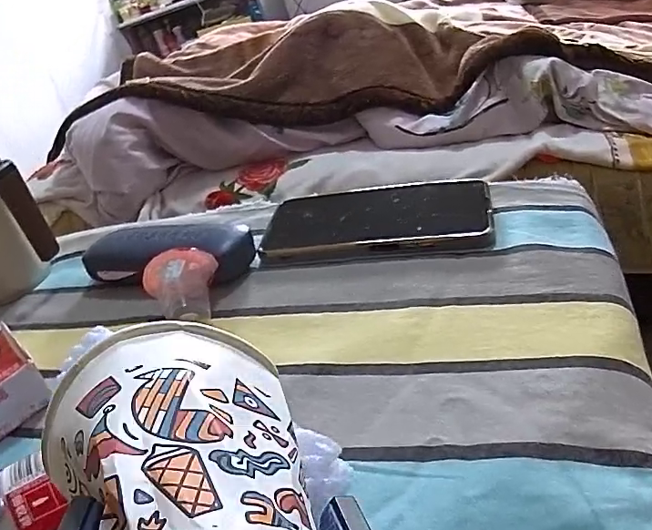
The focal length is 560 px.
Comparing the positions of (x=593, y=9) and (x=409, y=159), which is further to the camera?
(x=593, y=9)

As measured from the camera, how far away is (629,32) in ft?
3.69

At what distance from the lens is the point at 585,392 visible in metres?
0.22

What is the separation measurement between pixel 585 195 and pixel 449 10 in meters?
1.46

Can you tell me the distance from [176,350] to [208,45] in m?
1.70

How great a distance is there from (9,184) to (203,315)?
209mm

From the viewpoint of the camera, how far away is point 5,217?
0.42 m

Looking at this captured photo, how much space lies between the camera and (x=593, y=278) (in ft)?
0.96

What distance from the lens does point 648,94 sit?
74.1 cm

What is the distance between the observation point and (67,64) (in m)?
2.08

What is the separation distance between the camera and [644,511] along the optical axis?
0.554 feet

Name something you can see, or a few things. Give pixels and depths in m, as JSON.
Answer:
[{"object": "paper cup", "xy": [185, 490], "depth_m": 0.092}]

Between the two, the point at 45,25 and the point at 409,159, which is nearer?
the point at 409,159

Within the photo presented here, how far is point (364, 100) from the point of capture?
2.801ft

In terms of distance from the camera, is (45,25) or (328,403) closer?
(328,403)

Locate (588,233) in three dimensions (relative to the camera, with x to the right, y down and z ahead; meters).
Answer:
(0.169, -0.026, 0.332)

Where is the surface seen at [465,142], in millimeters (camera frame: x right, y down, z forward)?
(205, -180, 784)

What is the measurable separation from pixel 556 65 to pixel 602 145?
0.431 feet
